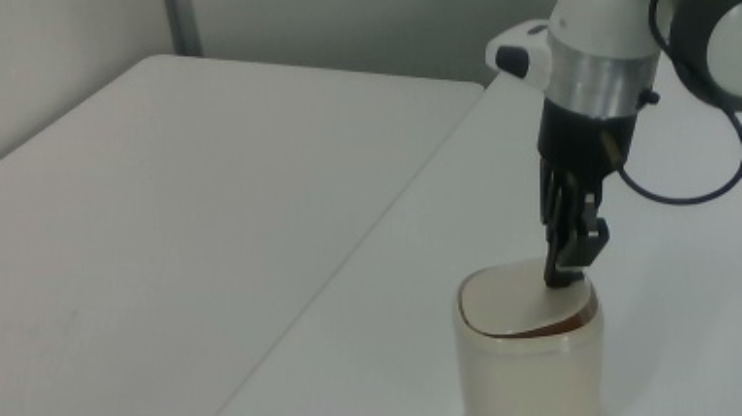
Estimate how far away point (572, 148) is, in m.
0.92
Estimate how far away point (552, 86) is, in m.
0.90
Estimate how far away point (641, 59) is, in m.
0.87
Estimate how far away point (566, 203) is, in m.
0.97
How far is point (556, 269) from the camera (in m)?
1.02
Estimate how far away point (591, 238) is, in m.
0.94
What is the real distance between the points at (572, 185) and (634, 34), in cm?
14.2
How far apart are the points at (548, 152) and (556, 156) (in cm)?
0.9
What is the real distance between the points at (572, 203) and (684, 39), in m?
0.20
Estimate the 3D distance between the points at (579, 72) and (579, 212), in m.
0.12
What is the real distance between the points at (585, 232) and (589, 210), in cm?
1.9
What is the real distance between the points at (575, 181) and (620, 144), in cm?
4.7
